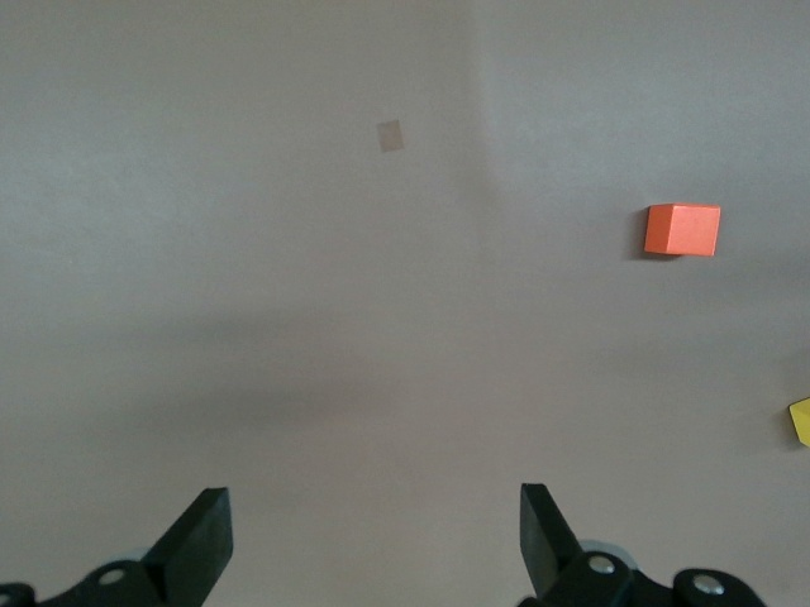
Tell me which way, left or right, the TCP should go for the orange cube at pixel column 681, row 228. The orange cube at pixel column 681, row 228? right.
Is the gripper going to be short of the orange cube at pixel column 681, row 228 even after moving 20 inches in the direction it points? No.
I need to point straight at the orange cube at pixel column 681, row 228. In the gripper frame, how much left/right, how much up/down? Move 10.8 inches right and 4.5 inches up.
